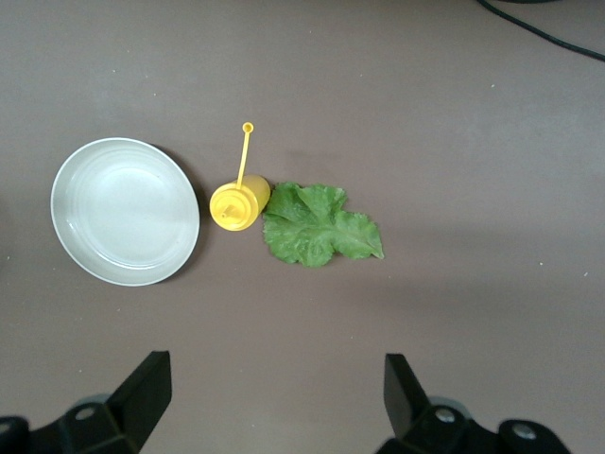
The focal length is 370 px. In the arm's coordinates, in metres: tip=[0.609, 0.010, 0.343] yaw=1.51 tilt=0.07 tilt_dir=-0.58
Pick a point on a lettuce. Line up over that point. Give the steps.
Lettuce: pixel (317, 225)
Spot straight below the gripper: (302, 230)
Offset right in the image ~ 0.020 m
Offset up in the image ~ 0.006 m
Image right, in the arm's axes = (cos(yaw), sin(yaw)) = (cos(1.51), sin(1.51)) = (0.061, 0.998)
Image up, in the arm's axes = (-sin(yaw), cos(yaw)) = (-0.998, 0.061)
Move = offset right * image right + offset up * image up = 0.020 * (0.061, 0.998) + 0.006 * (-0.998, 0.061) = (-0.005, 0.020) m
New position = tip + move = (0.609, 0.010) + (-0.005, 0.020) = (0.604, 0.030) m
Length of the move = sqrt((-0.005)**2 + 0.020**2) = 0.021 m
Already lined up (within 0.02 m)? 0.021 >= 0.02, so no
